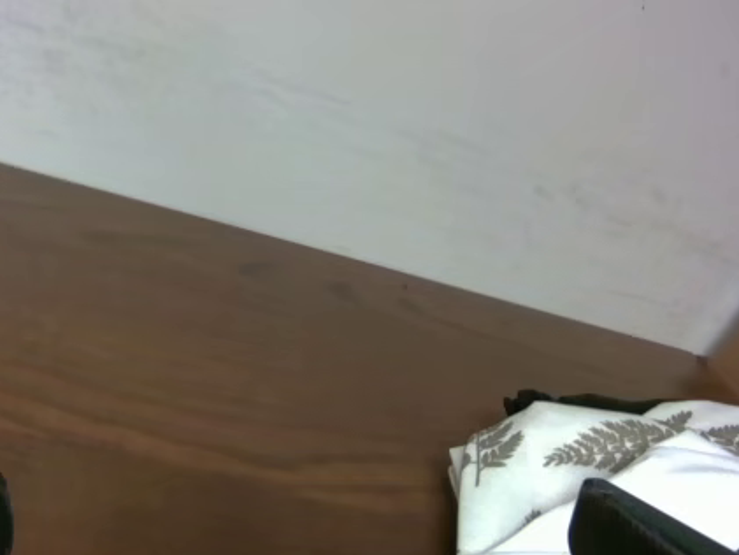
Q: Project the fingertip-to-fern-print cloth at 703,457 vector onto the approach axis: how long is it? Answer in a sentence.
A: The fingertips would come level with the fern-print cloth at 703,457 after a forward move of 15.2 centimetres.
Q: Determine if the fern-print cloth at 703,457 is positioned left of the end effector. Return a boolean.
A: False
